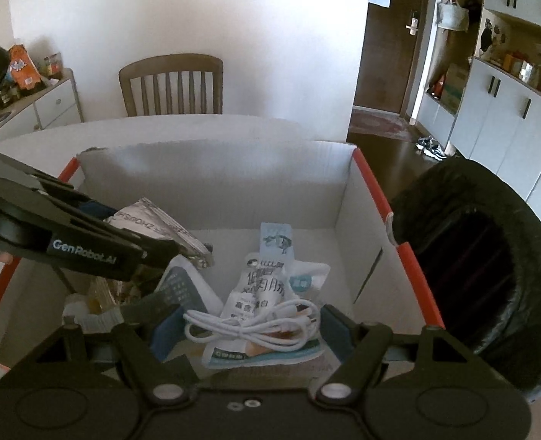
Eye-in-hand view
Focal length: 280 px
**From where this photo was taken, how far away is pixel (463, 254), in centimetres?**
Roughly 43.8 cm.

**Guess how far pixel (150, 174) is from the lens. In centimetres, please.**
25.7 cm, roughly.

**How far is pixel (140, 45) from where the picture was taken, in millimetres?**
I'd estimate 945 mm.

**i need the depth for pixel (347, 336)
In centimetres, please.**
9.8 cm or so.

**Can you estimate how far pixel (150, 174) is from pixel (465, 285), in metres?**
0.536 m

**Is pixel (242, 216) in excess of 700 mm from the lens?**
No.

